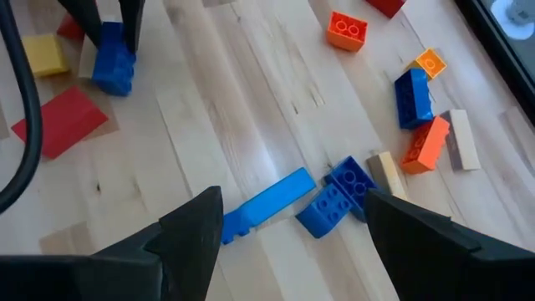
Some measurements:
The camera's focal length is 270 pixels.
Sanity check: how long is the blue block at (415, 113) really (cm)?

6.8 centimeters

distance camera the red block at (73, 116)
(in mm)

240 millimeters

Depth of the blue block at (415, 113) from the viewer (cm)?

30.7 centimeters

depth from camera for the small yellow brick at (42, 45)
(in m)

0.258 meters

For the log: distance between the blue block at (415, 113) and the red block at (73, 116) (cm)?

34.7 centimeters

